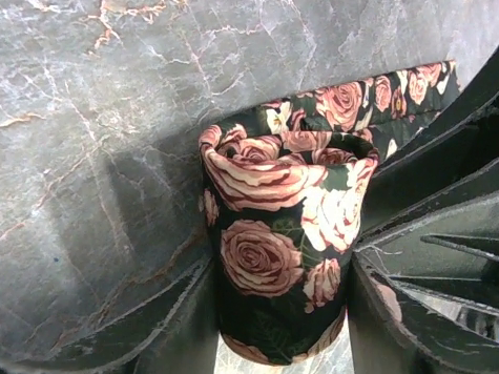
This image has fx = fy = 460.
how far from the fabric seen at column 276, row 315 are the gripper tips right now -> Around 1.0 inches, I'd say.
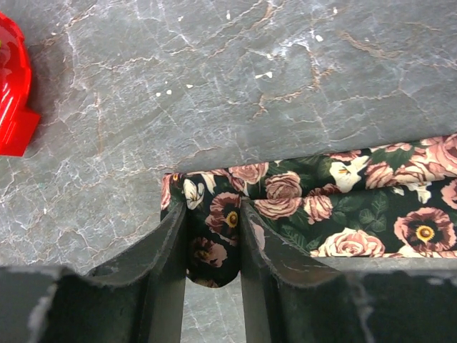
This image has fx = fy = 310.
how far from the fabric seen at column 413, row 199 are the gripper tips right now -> Around 3.6 inches, I'd say.
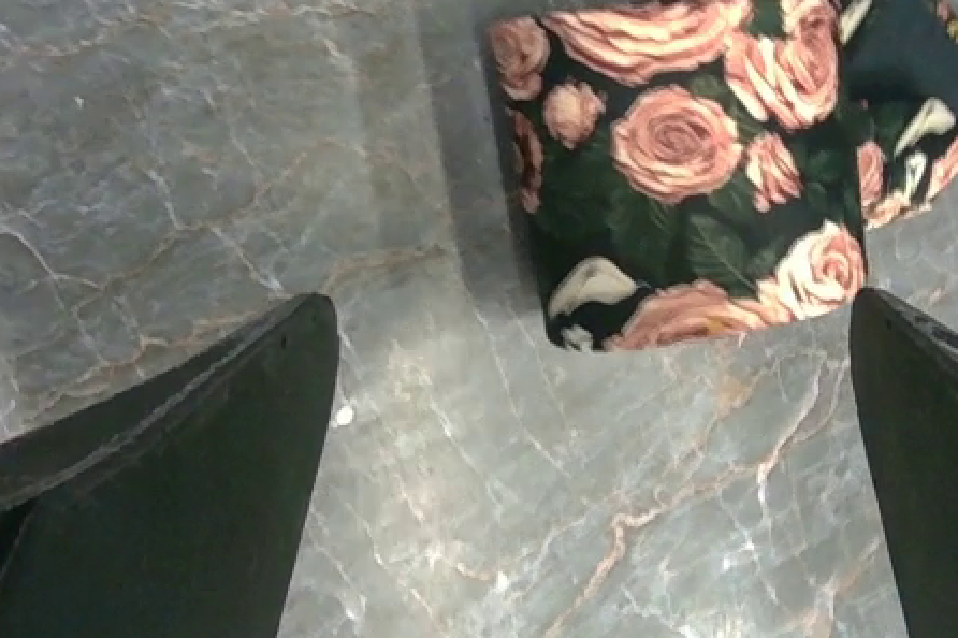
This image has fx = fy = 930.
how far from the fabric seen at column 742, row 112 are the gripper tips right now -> Around 2.2 inches, I'd say.
